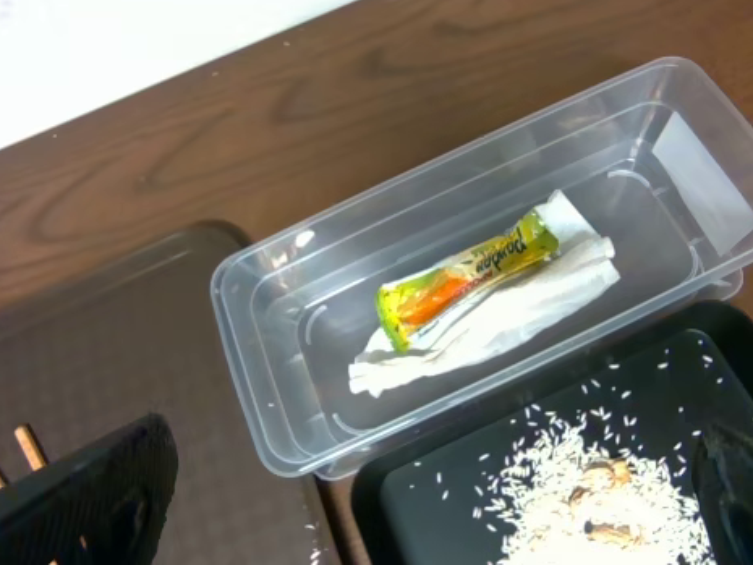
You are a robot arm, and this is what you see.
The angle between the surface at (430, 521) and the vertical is 88 deg.
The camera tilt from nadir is 23 deg.
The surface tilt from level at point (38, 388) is 0 deg.
